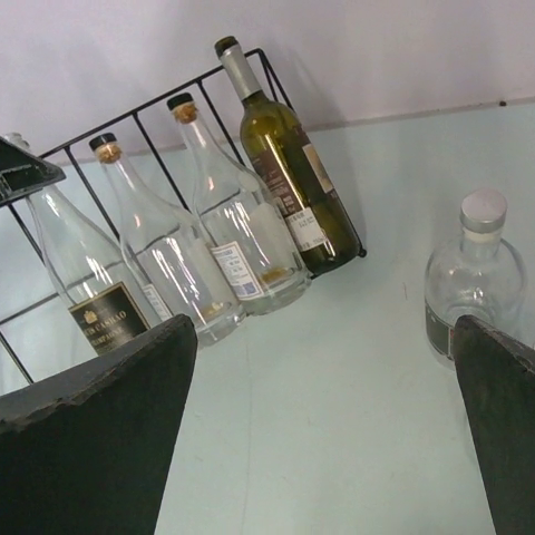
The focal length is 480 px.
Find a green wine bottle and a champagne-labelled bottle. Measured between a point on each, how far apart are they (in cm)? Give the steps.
Green wine bottle: at (279, 147), depth ≈ 54.7 cm
Champagne-labelled bottle: at (255, 255), depth ≈ 53.0 cm
Offset across the image ≈ 12.6 cm
Depth offset = 54.7 − 53.0 = 1.7 cm
Total distance = √(offset across the image² + depth offset²) = √(12.6² + 1.7²) = 12.7 cm
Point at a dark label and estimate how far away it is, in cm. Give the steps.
Pixel: (112, 322)
Edges: (84, 333), (134, 304)
Size in pixels = √((134 − 84)² + (333 − 304)²) = 58 px
Physical size ≈ 6.2 cm
Depth = focal length × physical size / size in pixels = 480 × 6.2 / 58 = 51.3 cm
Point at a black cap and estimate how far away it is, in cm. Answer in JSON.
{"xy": [105, 138], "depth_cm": 51.1}
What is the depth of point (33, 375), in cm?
63.3
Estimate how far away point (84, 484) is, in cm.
8.4
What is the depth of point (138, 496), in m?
0.107
